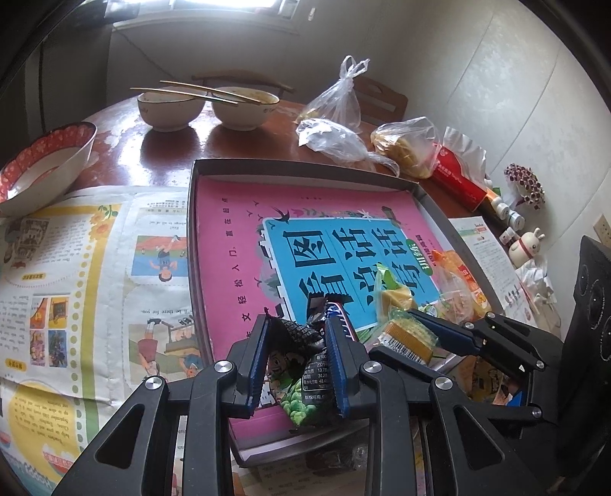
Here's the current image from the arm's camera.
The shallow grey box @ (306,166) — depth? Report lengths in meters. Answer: ~0.239 meters
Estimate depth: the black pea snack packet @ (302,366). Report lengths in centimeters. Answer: ~11.5 centimeters
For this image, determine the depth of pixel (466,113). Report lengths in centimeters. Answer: ~71.5 centimeters
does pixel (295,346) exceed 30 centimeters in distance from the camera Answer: no
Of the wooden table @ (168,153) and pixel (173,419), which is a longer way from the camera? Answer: the wooden table @ (168,153)
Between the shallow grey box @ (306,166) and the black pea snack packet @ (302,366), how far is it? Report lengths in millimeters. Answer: ~200 millimeters
